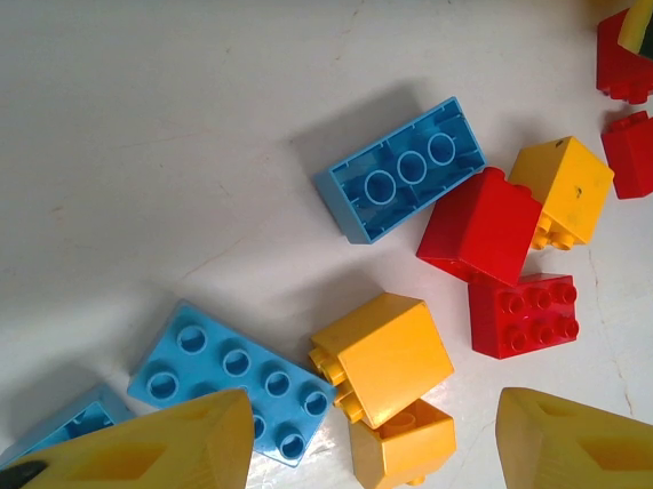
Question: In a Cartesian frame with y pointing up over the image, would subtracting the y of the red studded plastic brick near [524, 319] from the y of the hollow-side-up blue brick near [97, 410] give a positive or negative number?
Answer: negative

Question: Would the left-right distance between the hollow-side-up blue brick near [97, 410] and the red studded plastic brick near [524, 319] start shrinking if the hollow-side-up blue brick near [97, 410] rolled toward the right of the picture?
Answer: yes

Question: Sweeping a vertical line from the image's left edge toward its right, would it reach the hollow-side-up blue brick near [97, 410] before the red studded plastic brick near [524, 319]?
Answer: yes

